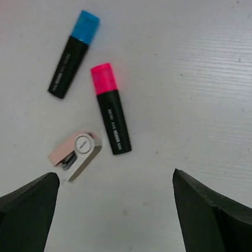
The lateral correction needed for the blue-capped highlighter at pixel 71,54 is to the left.
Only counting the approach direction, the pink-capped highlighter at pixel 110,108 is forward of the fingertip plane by 12.6 cm.
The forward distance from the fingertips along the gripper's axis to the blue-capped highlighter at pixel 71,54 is 18.2 cm.
